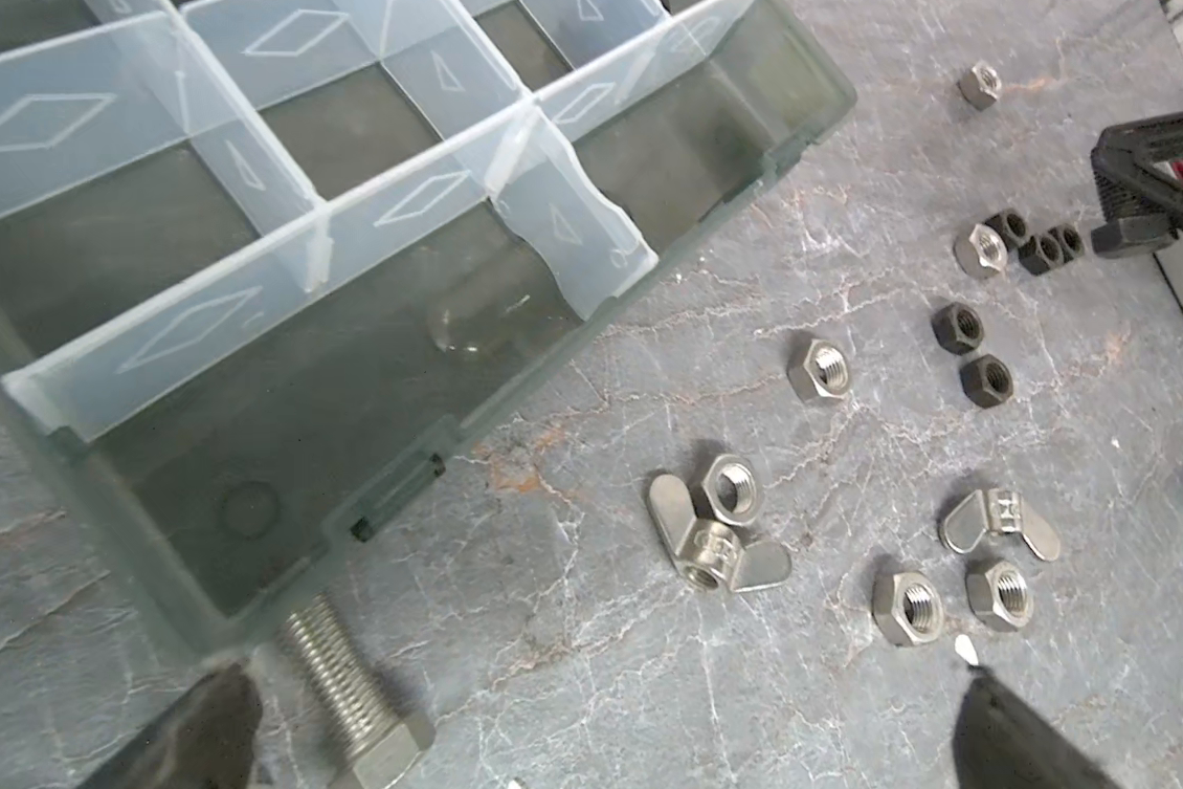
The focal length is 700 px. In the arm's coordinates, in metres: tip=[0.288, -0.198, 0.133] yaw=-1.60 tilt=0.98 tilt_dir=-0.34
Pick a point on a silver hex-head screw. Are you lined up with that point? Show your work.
Silver hex-head screw: pixel (353, 707)
Going straight down, the gripper lands at: (408, 687)
Gap right in the picture ≈ -0.017 m
Gap up in the picture ≈ -0.003 m
Picture right, in the arm's axes = (cos(yaw), sin(yaw)) = (cos(-1.60), sin(-1.60)) = (-0.029, -1.000)
Picture up, in the arm's axes = (-sin(yaw), cos(yaw)) = (1.000, -0.029)
Move = gap right * picture right + gap up * picture up = -0.017 * (-0.029, -1.000) + (-0.003) * (1.000, -0.029) = (-0.003, 0.017) m
New position = tip + move = (0.288, -0.198) + (-0.003, 0.017) = (0.285, -0.181) m
Length of the move = sqrt((-0.003)^2 + 0.017^2) = 0.017 m
Lined up (within 0.02 m)? 0.017 < 0.02, so yes
